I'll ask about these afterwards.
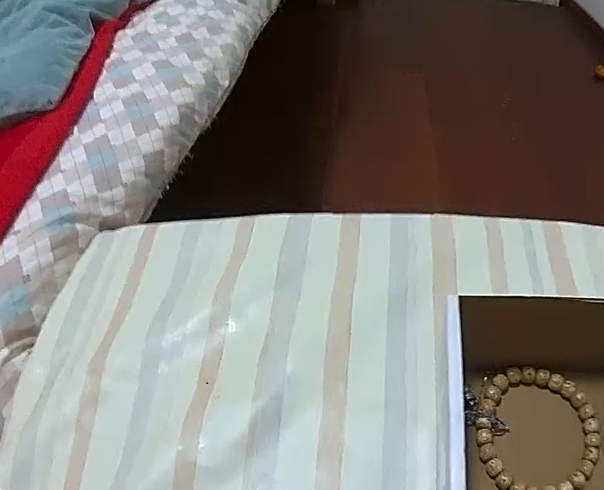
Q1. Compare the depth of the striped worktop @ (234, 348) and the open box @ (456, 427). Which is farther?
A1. striped worktop

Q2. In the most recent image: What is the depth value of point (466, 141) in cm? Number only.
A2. 113.2

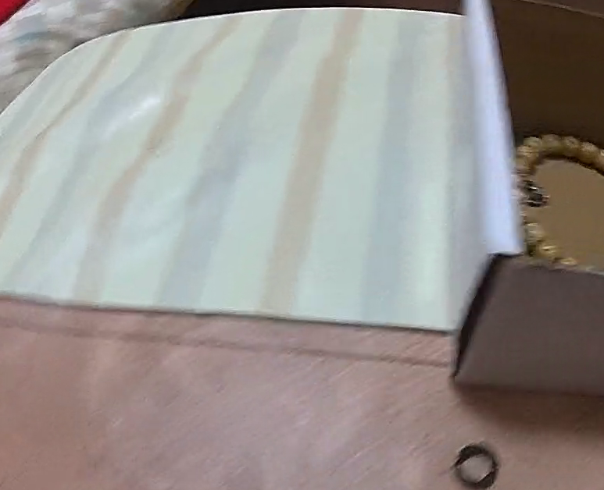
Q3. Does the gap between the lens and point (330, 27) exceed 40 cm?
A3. No.

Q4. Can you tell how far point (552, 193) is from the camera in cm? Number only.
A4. 17.3

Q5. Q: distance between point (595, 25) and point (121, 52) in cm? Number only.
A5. 27.6

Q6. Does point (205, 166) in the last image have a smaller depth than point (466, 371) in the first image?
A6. Yes.

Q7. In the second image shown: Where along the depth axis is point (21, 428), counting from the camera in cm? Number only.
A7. 14.7

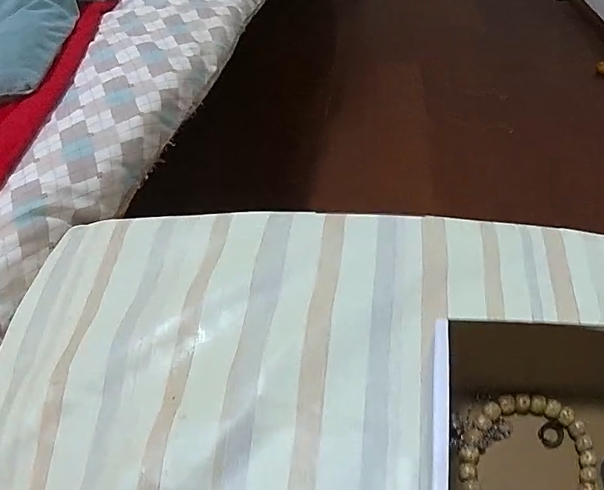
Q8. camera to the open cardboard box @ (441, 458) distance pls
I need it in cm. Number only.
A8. 14.4

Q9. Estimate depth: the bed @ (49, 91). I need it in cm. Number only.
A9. 47.2

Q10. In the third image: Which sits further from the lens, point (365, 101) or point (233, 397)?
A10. point (365, 101)

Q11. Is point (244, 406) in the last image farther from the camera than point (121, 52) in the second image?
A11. No.

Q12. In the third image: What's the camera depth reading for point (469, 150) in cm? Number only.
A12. 105.9

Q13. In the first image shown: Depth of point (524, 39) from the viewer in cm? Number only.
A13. 156.6

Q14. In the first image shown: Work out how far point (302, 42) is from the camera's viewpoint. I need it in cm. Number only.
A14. 168.2

